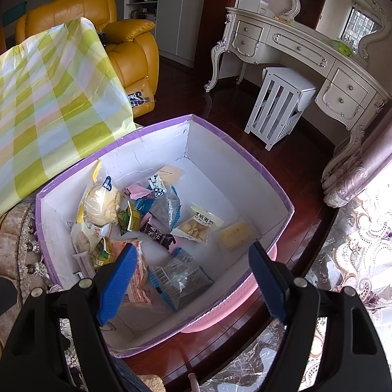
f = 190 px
Range to the yellow armchair @ (131, 51)?
(A) 13.9 inches
(B) 29.8 inches

(B)

Which one is deeper in the image, the point at (200, 290) or the point at (208, 211)?
(A) the point at (200, 290)
(B) the point at (208, 211)

(B)

What's the z-distance of the point at (57, 102) from the camera?
(A) 6.9 inches
(B) 10.2 inches

(B)

What distance is there between the purple-rimmed box @ (255, 169) and the snacks @ (147, 226)?
(A) 7.6 inches
(B) 11.2 inches

(A)

i need the depth for the snacks @ (147, 226)
(A) 11.4 inches
(B) 7.7 inches

(A)

The purple-rimmed box @ (255, 169) and the point at (329, 140): which is further from the camera?
(A) the point at (329, 140)
(B) the purple-rimmed box @ (255, 169)

(A)

What's the range from the camera to the point at (156, 121)?
(A) 78.6 inches
(B) 137.5 inches
(C) 25.7 inches
(D) 45.0 inches

(D)

the depth at the point at (220, 91)?
(A) 33.4 inches
(B) 57.4 inches

(B)

